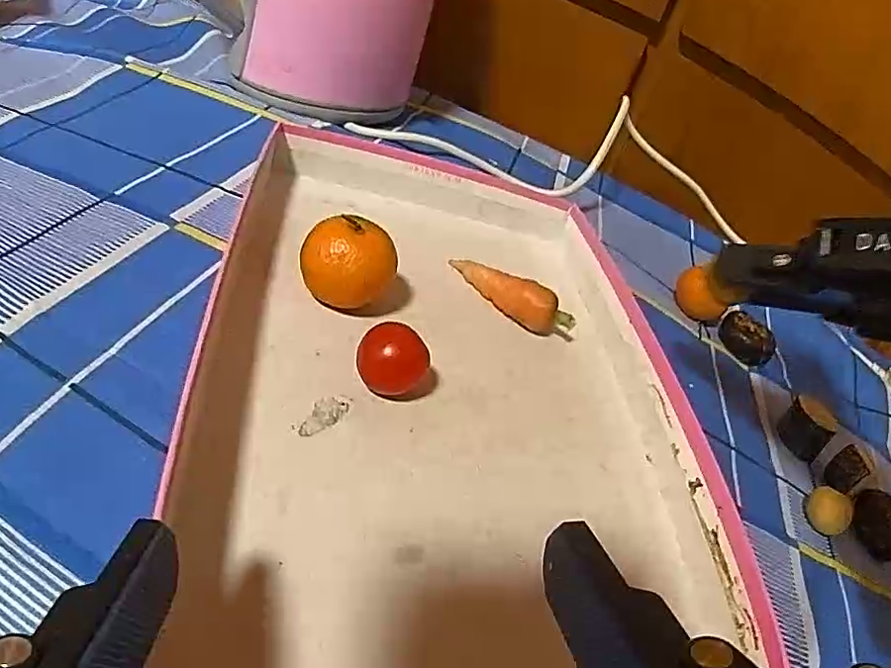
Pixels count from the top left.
A horizontal line sweeps down the photo from the top edge. Which of the mandarin at (349, 258) or the red tomato at (392, 360) does it touch first?
the mandarin
When handing tools across in bottom-to-top image order, which of the tan fruit at (830, 511) or the red tomato at (392, 360) passes over last?
the red tomato
